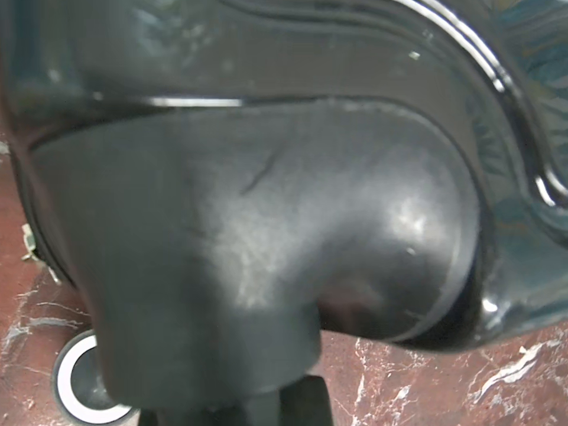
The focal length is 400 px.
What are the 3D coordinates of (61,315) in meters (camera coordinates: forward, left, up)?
(0.240, 0.147, -0.063)

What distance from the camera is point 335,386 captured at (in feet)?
1.074

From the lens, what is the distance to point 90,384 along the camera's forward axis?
0.231m

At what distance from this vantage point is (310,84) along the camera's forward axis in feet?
0.220

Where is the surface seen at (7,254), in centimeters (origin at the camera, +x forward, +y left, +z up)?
(23.0, 17.5, -2.5)

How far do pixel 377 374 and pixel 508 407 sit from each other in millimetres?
163

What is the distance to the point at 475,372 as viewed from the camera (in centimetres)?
39.6

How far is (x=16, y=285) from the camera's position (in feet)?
0.757

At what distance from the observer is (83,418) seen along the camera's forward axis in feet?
0.756

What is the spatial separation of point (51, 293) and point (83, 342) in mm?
38

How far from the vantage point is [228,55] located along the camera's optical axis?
0.063m

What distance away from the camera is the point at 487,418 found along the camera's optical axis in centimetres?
39.8

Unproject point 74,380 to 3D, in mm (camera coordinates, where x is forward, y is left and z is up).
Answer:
(227, 131, -98)

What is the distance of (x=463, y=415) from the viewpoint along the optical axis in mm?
385
